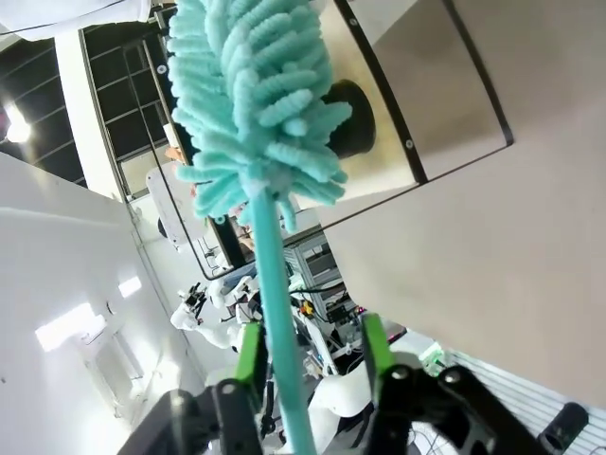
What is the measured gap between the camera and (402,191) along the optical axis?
0.616m

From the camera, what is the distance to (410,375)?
0.099 metres

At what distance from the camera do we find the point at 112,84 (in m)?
4.777

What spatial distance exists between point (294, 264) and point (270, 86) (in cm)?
246.6

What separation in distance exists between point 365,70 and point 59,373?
2.597m

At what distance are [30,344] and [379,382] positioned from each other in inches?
97.62

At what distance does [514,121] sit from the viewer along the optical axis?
1.072 feet

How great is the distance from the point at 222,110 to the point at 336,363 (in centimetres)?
270.1

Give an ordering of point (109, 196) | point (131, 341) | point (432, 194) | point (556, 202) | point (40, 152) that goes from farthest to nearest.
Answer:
1. point (109, 196)
2. point (40, 152)
3. point (131, 341)
4. point (432, 194)
5. point (556, 202)

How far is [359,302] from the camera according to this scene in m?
1.098

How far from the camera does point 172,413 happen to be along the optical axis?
0.280 ft

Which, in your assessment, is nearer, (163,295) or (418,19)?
(418,19)

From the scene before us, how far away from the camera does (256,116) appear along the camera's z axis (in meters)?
0.131

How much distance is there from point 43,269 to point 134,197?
3624 mm

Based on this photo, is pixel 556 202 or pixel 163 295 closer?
pixel 556 202

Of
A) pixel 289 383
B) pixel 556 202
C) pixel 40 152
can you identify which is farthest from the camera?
pixel 40 152

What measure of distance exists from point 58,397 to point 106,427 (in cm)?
54.2

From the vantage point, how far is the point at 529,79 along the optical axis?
0.916 feet

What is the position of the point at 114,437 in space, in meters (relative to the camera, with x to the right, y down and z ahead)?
(-1.468, 1.575, 2.030)

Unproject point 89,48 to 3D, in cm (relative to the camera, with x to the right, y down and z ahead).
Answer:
(-353.3, -305.9, 426.6)

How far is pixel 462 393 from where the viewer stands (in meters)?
0.085

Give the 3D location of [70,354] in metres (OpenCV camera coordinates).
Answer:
(-1.788, 0.920, 2.084)

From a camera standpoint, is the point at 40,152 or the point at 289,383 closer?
the point at 289,383
